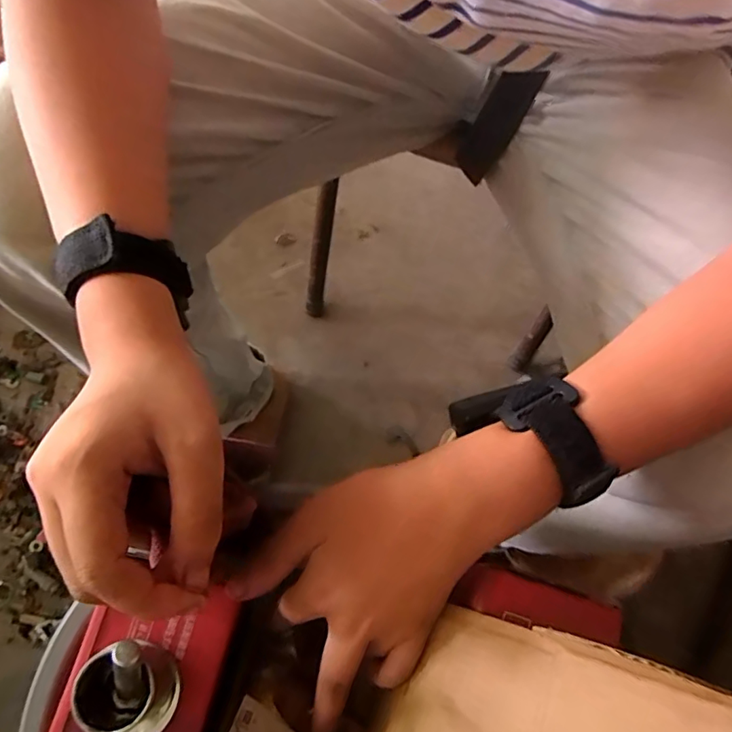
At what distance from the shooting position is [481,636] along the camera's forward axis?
0.247 meters

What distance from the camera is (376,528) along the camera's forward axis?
0.240 m

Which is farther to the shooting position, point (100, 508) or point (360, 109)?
point (360, 109)

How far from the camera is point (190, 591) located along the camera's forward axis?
0.638ft

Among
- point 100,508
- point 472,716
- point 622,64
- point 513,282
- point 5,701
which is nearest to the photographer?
point 100,508

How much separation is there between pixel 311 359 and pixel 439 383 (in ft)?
0.628

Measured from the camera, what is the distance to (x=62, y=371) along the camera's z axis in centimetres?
74.5

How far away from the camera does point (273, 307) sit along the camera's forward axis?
2.698 ft

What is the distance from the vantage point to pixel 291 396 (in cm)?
74.3

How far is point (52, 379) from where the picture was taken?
29.03 inches

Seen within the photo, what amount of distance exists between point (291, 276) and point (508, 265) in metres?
0.344

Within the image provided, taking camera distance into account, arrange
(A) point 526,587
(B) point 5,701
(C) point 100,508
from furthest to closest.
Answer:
(B) point 5,701, (A) point 526,587, (C) point 100,508

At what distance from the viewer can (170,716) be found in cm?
24.1

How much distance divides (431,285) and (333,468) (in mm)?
333

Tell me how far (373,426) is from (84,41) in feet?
1.831

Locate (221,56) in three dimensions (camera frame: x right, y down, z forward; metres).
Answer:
(-0.091, -0.192, 0.347)

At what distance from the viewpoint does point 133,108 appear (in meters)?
0.287

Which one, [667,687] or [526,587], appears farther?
[526,587]

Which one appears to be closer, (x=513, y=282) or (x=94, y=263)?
(x=94, y=263)

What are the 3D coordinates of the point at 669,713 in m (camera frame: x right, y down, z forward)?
(0.110, 0.126, 0.185)

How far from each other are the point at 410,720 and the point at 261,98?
384 millimetres

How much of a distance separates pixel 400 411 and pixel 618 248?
0.443 meters

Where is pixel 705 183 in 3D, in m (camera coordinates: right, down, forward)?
(0.213, -0.113, 0.351)
